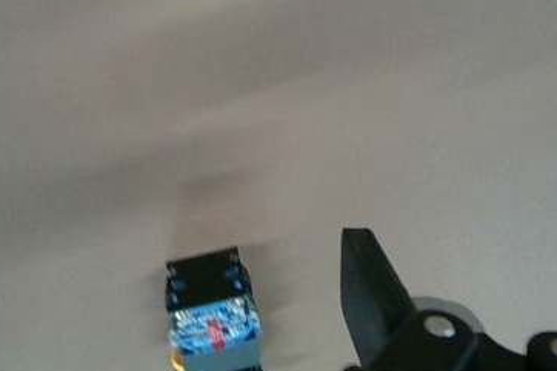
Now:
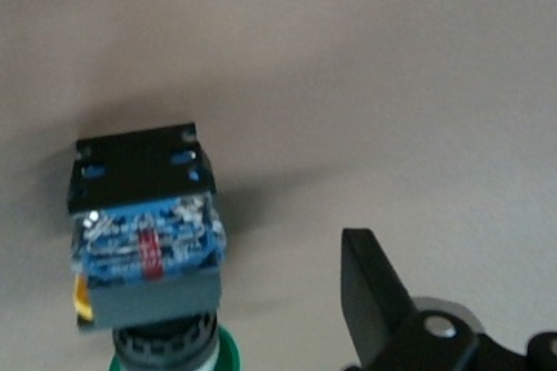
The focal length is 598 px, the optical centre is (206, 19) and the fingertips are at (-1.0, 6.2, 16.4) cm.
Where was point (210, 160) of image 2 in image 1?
[248, 272]
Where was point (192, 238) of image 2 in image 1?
[239, 322]
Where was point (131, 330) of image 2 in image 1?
out of view
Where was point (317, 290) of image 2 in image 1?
[333, 345]
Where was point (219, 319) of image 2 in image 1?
[263, 369]
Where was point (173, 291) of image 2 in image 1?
[231, 354]
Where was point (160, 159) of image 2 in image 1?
[217, 274]
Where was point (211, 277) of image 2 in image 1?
[253, 345]
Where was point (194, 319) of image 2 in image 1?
out of view
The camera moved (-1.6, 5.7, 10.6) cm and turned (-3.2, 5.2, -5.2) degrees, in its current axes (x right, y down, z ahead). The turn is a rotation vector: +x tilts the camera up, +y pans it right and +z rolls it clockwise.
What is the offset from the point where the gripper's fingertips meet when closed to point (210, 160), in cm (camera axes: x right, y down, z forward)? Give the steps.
In image 1: (248, 272)
Lens distortion: small
Corrected for the turn = (248, 272) rotated by (3.2, -5.2, 5.2) degrees = (172, 234)
Disparity in y = 234 − 160 = 74 px
Pixels from centre = 234 − 19 = 215 px
Depth = (focal length × move down − pixels from centre × move ahead) / disparity = (598 × 5.7 − 215 × 10.6) / 74 = (3408.6 − 2279) / 74 = 1129.6 / 74 = 15.3 cm
Right of the camera = (x − centre x) × depth / focal length = (210 − 206) × 15.3 / 598 = 0.1 cm
Down from the camera = (y − centre y) × depth / focal length = (160 − 19) × 15.3 / 598 = 3.6 cm
Offset = (right, down, depth) − fingertips = (0.1, 3.6, 15.3) − (-1.0, 6.2, 16.4) = (1.1, -2.6, -1.1) cm
Between the fingers? no
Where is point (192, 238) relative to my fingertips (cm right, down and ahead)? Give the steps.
In image 1: (239, 322)
Lens distortion: small
Corrected for the turn = (239, 322) rotated by (3.2, -5.2, 5.2) degrees = (159, 281)
Disparity in y = 281 − 238 = 43 px
Pixels from centre = 281 − 19 = 262 px
Depth = (focal length × move down − pixels from centre × move ahead) / disparity = (598 × 5.7 − 262 × 10.6) / 43 = (3408.6 − 2777.2) / 43 = 631.4 / 43 = 14.7 cm
Right of the camera = (x − centre x) × depth / focal length = (192 − 206) × 14.7 / 598 = -0.3 cm
Down from the camera = (y − centre y) × depth / focal length = (238 − 19) × 14.7 / 598 = 5.4 cm
Offset = (right, down, depth) − fingertips = (-0.3, 5.4, 14.7) − (-1.0, 6.2, 16.4) = (0.7, -0.8, -1.7) cm
Between the fingers? yes
